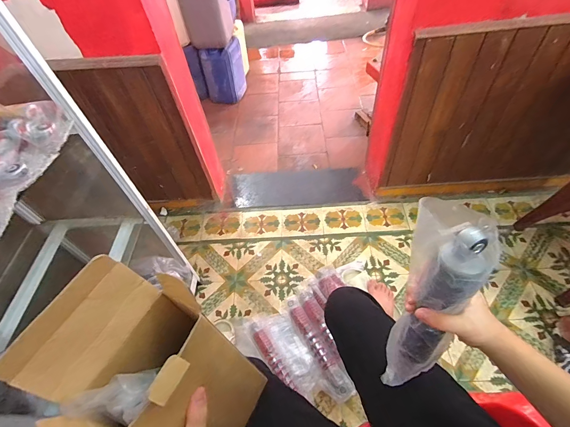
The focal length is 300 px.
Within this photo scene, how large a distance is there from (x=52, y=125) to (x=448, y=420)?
0.923 m

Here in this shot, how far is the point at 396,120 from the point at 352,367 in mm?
896

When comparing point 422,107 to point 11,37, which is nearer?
point 11,37

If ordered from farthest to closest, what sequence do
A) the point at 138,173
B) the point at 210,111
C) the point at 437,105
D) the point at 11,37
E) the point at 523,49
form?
the point at 210,111
the point at 138,173
the point at 437,105
the point at 523,49
the point at 11,37

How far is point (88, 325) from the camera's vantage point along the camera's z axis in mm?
258

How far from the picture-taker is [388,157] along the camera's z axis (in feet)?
4.244

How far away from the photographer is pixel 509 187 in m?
1.409

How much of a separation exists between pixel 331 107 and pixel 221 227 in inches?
47.76

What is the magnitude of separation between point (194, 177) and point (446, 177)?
1153 millimetres

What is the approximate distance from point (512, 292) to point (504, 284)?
0.123 feet

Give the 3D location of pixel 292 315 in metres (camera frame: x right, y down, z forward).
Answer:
(0.029, 0.389, 1.137)

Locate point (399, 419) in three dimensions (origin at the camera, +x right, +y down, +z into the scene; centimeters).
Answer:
(21.6, 38.8, 56.1)

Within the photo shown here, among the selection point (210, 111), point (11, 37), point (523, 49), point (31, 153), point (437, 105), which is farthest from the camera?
point (210, 111)

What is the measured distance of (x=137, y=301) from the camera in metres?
0.284

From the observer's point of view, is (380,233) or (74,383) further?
(380,233)

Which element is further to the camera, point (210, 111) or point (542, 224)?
point (210, 111)

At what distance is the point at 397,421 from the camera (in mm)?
562

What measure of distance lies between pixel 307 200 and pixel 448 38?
86.2 centimetres

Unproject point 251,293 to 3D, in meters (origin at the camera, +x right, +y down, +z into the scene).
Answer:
(-0.143, 0.338, 1.258)

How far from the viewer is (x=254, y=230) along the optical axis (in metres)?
1.445

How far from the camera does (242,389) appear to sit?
451 mm

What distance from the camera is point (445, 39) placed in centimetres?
89.5

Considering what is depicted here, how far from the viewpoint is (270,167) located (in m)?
1.730
